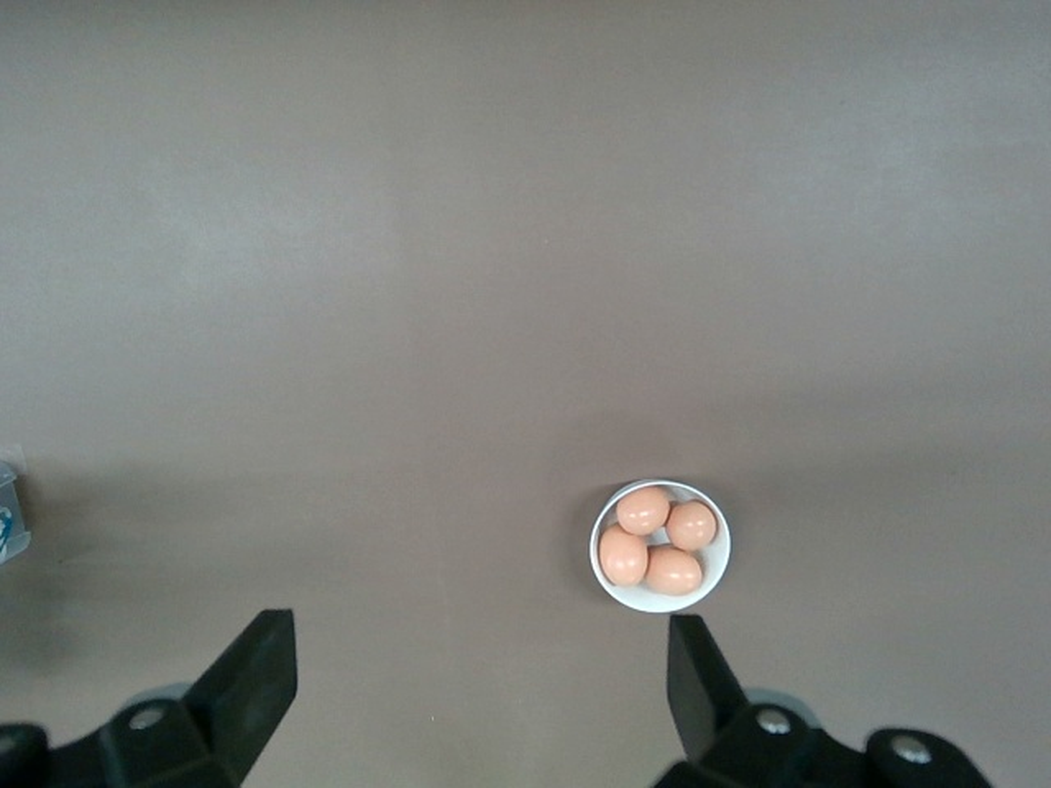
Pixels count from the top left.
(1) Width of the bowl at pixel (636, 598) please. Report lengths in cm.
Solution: 11.9 cm
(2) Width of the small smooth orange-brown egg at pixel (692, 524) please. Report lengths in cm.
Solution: 4.0 cm
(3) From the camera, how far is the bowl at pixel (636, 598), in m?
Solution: 0.543 m
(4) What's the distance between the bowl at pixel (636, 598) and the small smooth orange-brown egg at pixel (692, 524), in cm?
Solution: 8.1 cm
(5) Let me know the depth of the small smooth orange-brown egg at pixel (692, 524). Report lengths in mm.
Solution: 527 mm
